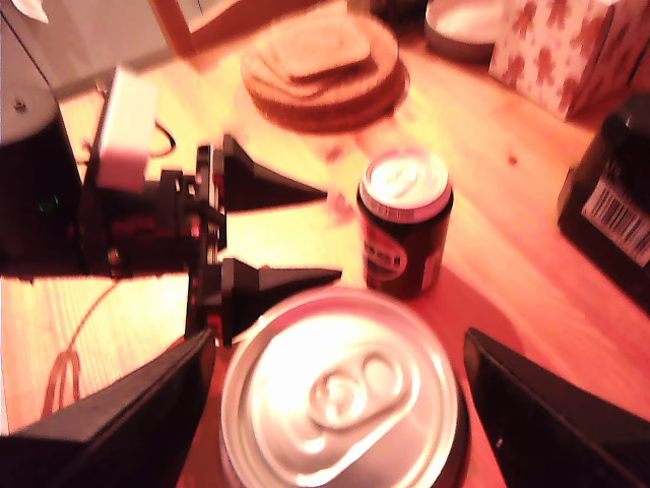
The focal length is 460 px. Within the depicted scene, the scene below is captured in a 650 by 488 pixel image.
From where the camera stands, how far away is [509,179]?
444 mm

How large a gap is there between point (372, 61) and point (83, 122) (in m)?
0.349

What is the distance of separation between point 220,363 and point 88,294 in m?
0.145

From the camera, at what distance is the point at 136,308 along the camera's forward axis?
393mm

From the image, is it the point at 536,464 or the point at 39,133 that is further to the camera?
the point at 39,133

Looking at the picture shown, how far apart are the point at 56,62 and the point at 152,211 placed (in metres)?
1.677

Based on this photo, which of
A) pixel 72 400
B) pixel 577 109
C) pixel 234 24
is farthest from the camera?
pixel 234 24

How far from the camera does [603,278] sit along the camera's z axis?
374 millimetres

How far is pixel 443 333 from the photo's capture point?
357 millimetres

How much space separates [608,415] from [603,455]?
0.48 inches

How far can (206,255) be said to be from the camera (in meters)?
0.279

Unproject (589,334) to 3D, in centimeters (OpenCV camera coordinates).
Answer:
(19.4, 6.6, 34.7)

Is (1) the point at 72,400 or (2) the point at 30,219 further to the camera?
(1) the point at 72,400

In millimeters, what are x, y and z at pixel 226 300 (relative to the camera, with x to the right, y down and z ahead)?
(-57, 29, 250)

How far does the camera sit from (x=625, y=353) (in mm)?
337

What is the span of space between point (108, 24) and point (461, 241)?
1.679m

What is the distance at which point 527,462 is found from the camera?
0.322 ft

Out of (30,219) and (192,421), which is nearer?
(192,421)

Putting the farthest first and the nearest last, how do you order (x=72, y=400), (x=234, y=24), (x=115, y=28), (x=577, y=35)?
(x=115, y=28) → (x=234, y=24) → (x=577, y=35) → (x=72, y=400)

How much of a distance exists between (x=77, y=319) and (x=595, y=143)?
43.5 centimetres

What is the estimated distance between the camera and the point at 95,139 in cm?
22.3

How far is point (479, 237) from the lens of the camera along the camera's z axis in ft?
1.336

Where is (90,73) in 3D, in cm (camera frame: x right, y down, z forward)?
(-87.4, -62.6, 167.6)
